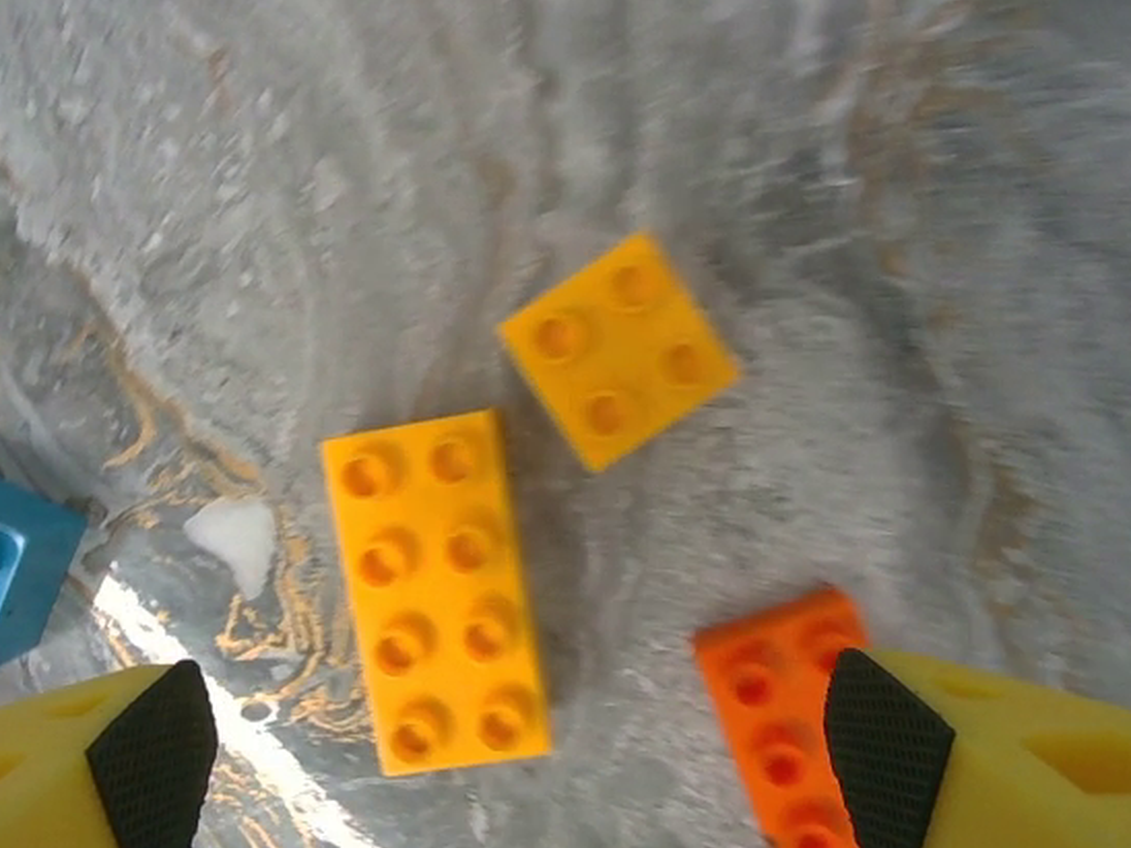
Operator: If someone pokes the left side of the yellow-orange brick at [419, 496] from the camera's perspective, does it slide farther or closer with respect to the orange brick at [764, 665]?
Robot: Closer
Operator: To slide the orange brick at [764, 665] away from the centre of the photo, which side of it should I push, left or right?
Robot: Left
